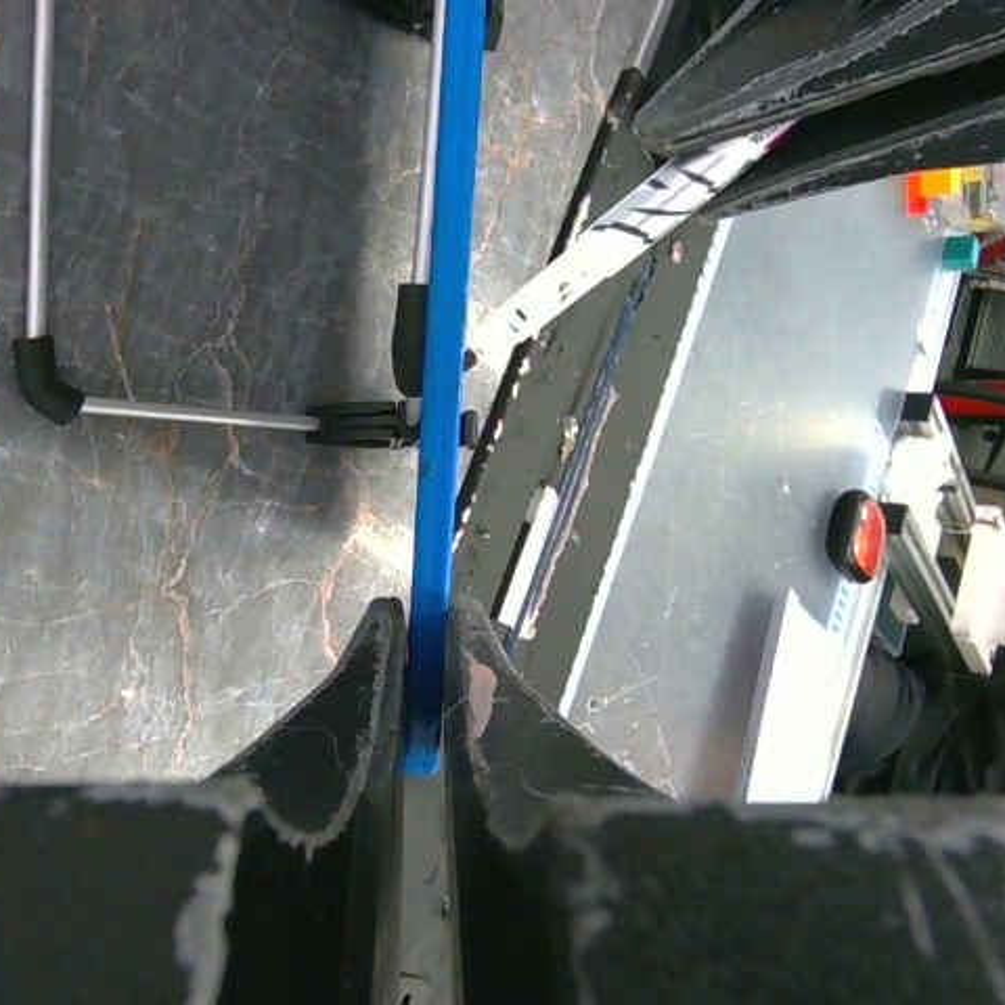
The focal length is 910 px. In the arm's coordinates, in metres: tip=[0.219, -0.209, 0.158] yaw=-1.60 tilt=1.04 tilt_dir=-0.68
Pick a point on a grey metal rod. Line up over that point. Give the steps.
Grey metal rod: pixel (99, 407)
Where the gripper would land: (43, 527)
Gap right in the picture ≈ 0.018 m
Gap up in the picture ≈ 0.034 m
Picture right, in the arm's axes = (cos(yaw), sin(yaw)) = (cos(-1.60), sin(-1.60)) = (-0.029, -1.000)
Picture up, in the arm's axes = (-sin(yaw), cos(yaw)) = (1.000, -0.029)
Move = gap right · picture right + gap up · picture up = 0.018 · (-0.029, -1.000) + 0.034 · (1.000, -0.029) = (0.033, -0.019) m
New position = tip + move = (0.219, -0.209) + (0.033, -0.019) = (0.252, -0.228) m
Length of the move = √(0.033² + (-0.019)²) = 0.038 m
Lined up before moving (within 0.02 m)? 0.038 ≥ 0.02, so no
